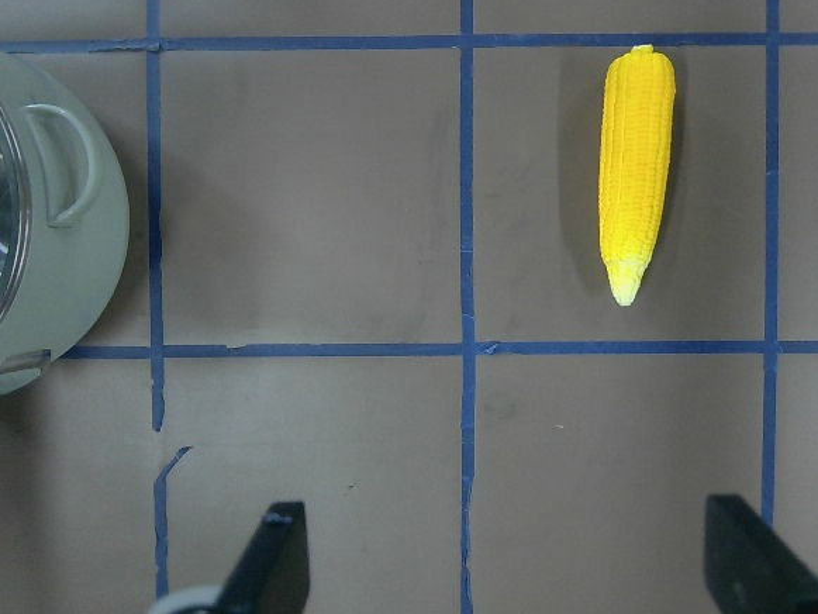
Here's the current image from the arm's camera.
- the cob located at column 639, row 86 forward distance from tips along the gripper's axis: 13 in.
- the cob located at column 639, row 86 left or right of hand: Right.
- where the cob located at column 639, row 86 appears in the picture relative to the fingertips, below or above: Above.
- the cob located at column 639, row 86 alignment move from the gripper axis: 5 in right; 6 in up.
